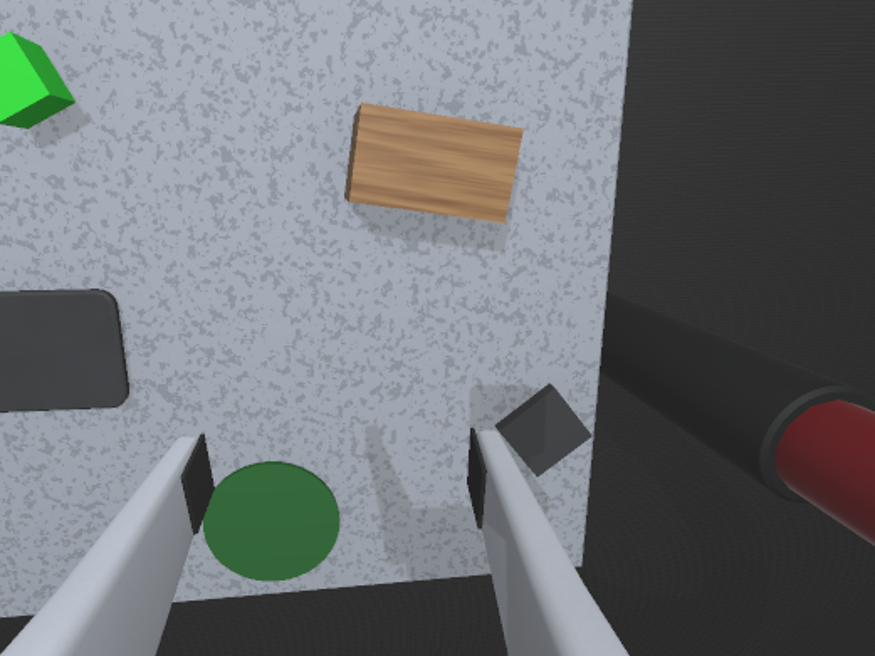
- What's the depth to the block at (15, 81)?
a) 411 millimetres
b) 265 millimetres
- b)
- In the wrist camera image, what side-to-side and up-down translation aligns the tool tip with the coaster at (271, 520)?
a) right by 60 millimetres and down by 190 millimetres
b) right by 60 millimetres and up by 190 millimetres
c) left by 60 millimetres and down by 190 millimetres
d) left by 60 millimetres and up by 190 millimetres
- c)
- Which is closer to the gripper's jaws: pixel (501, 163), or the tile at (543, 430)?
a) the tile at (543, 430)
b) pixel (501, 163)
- b)
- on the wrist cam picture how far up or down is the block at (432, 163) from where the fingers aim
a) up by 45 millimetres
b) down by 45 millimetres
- a)
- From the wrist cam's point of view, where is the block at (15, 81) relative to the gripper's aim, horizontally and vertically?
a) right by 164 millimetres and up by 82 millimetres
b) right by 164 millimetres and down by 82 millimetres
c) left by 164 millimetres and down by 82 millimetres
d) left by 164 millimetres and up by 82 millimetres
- d)
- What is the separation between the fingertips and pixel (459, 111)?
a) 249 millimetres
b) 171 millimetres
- a)
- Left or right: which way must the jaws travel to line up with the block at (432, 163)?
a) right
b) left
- a)
